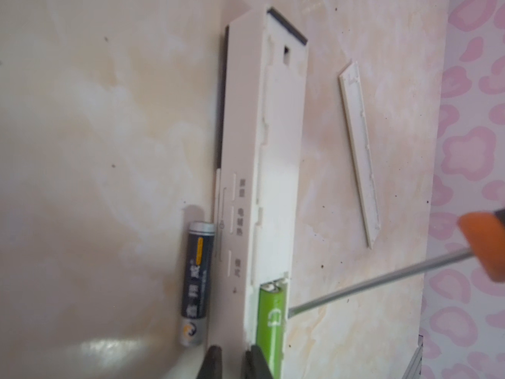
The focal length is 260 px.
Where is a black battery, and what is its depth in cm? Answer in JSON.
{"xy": [196, 287], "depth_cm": 9.6}
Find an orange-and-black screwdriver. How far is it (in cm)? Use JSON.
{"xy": [491, 247], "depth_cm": 6.8}
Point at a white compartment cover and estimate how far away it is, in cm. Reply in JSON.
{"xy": [360, 151], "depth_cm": 20.7}
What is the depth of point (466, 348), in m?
0.499
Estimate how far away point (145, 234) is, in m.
0.086
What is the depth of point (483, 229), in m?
0.069
